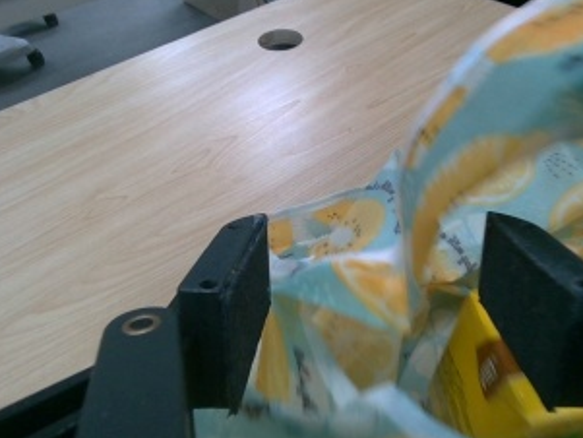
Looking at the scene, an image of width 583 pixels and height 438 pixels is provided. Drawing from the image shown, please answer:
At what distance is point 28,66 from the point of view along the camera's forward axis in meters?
1.613

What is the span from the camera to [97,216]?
1.027 ft

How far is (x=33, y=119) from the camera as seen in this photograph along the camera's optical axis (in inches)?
15.73

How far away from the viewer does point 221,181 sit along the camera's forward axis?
1.069ft

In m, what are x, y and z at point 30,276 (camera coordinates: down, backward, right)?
(0.036, -0.283, -0.165)

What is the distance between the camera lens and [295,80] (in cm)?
41.0

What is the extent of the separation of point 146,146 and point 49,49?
5.438 ft

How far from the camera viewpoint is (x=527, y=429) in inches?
3.52

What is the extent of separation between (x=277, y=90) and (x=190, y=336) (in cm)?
35.9

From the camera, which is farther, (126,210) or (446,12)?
(446,12)

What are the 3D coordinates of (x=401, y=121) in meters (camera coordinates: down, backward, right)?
(-0.084, -0.355, 0.096)

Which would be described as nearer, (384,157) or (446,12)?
(384,157)

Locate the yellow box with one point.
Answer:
[490, 386]

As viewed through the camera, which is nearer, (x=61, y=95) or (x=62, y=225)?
(x=62, y=225)

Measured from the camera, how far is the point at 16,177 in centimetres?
34.9

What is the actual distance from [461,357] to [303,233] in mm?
161

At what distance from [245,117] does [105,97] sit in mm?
142

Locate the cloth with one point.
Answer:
(357, 270)

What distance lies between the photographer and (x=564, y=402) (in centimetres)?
6.8
